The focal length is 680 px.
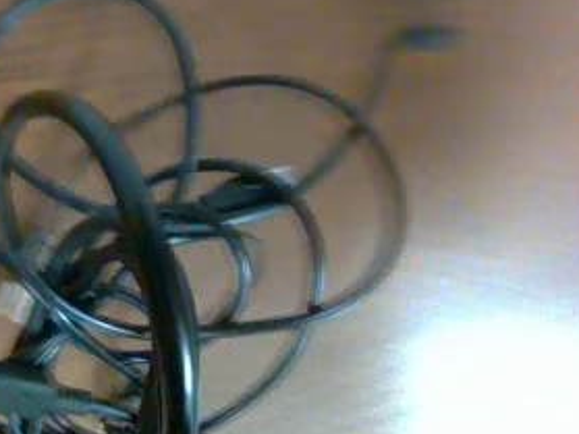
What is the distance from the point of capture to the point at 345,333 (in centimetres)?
30.8

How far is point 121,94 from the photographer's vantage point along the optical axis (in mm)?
258

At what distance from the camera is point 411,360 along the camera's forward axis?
0.324 m

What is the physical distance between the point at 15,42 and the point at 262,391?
6.86 inches

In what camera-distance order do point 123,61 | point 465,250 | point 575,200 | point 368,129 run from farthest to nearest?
1. point 575,200
2. point 465,250
3. point 368,129
4. point 123,61

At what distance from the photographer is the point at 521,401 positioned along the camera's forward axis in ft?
1.164

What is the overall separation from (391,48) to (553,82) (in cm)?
9.2

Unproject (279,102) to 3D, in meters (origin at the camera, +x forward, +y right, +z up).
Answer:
(0.288, -0.005, 0.048)

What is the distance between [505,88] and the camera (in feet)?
1.114

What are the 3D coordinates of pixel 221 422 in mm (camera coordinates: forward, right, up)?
(283, -29, -87)

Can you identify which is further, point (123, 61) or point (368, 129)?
point (368, 129)

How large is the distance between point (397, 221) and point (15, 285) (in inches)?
6.68

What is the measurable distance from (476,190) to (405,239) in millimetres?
45

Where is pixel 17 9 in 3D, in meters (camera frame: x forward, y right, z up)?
(0.239, -0.101, 0.077)

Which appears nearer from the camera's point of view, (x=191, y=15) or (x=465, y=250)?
(x=191, y=15)

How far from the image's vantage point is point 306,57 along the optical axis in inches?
11.51

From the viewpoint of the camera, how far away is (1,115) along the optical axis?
0.779 feet

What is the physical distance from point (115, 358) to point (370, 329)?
120 mm

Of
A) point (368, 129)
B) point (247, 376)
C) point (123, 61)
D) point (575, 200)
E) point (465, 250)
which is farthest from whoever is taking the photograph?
point (575, 200)

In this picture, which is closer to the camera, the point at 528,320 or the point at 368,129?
the point at 368,129

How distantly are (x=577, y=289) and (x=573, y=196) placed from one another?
0.156 feet

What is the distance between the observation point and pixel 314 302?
0.300 m

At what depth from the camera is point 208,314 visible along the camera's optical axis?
0.278 m
